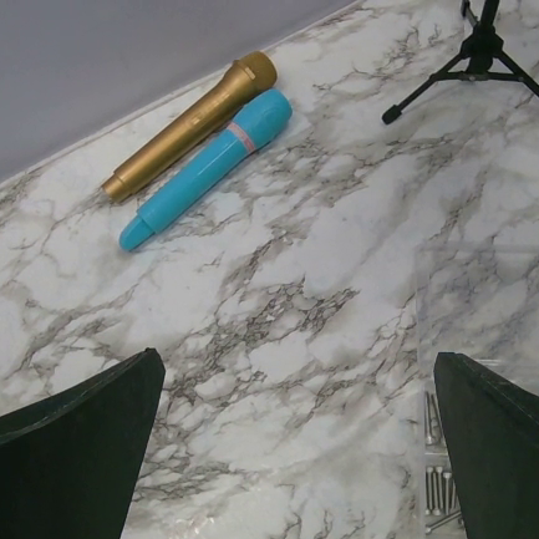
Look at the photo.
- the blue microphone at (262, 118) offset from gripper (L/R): Left 5.7 cm.
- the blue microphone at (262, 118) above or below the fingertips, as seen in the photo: Above.
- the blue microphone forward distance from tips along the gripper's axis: 40.1 cm.
